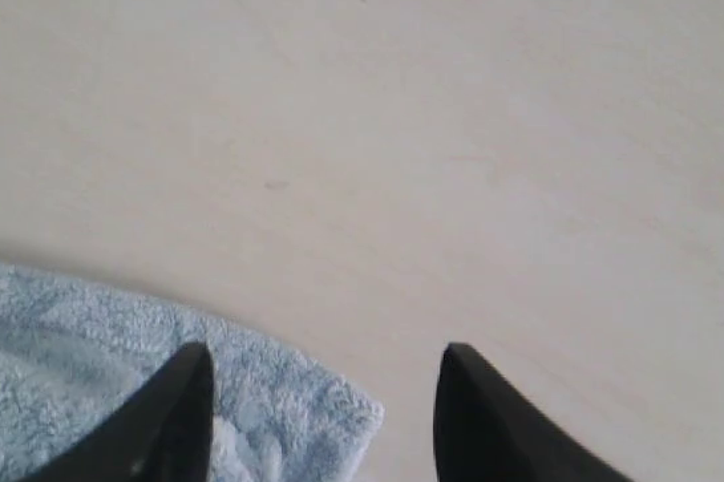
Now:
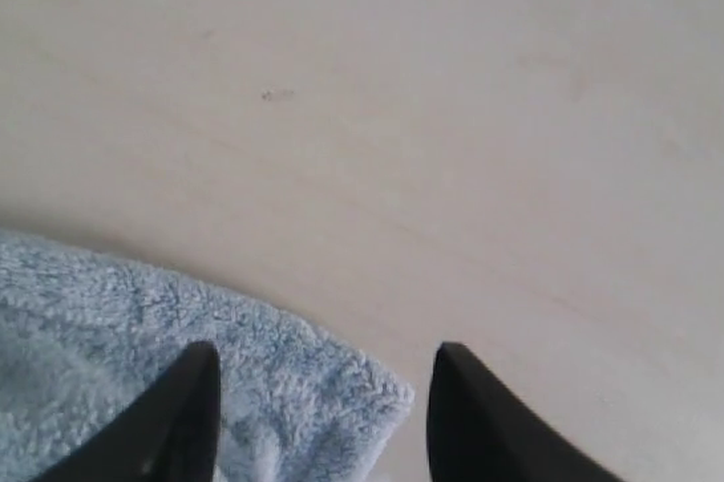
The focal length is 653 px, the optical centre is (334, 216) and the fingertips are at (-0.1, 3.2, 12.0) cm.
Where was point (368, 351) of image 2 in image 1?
[348, 376]
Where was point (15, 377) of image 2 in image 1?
[93, 379]
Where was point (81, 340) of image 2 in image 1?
[136, 363]
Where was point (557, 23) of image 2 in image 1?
[482, 127]
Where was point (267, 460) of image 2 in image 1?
[272, 461]
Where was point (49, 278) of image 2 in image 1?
[117, 313]
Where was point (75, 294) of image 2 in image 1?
[133, 325]
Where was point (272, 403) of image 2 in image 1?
[275, 416]
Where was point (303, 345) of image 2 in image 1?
[297, 368]
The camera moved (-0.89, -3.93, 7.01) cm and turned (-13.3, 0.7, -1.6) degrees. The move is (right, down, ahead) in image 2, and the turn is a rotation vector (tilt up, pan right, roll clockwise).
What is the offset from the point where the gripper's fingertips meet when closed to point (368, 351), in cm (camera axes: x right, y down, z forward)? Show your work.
Match in image 1: (348, 376)
Lens distortion: small
Without the rotation = (348, 376) rotated by (13.3, -0.7, 1.6) degrees = (337, 222)
Parallax in y = 222 - 351 = -129 px
Pixels from centre = 222 - 216 = 6 px
Depth = (focal length * move down - pixels from centre * move ahead) / parallax = (653 * (-3.93) - 6 * 7.01) / (-129) = (-2566.29 - 42.06) / (-129) = -2608.35 / (-129) = 20.2 cm
Right of the camera = (x - centre x) * depth / focal length = (368 - 334) * 20.2 / 653 = 1.1 cm
Down from the camera = (y - centre y) * depth / focal length = (351 - 216) * 20.2 / 653 = 4.2 cm
From the fingertips = (right, down, depth) - fingertips = (1.1, 4.2, 20.2) - (-0.1, 3.2, 12.0) = (1.2, 1.0, 8.2) cm
Between the fingers? no
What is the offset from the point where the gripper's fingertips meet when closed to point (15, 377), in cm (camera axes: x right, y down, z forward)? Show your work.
Match in image 1: (93, 379)
Lens distortion: small
Without the rotation = (93, 379) rotated by (13.3, -0.7, 1.6) degrees = (89, 218)
Parallax in y = 218 - 377 = -159 px
Pixels from centre = 218 - 216 = 2 px
Depth = (focal length * move down - pixels from centre * move ahead) / parallax = (653 * (-3.93) - 2 * 7.01) / (-159) = (-2566.29 - 14.02) / (-159) = -2580.31 / (-159) = 16.2 cm
Right of the camera = (x - centre x) * depth / focal length = (15 - 334) * 16.2 / 653 = -7.9 cm
Down from the camera = (y - centre y) * depth / focal length = (377 - 216) * 16.2 / 653 = 4.0 cm
From the fingertips = (right, down, depth) - fingertips = (-7.9, 4.0, 16.2) - (-0.1, 3.2, 12.0) = (-7.8, 0.8, 4.2) cm
Between the fingers? no
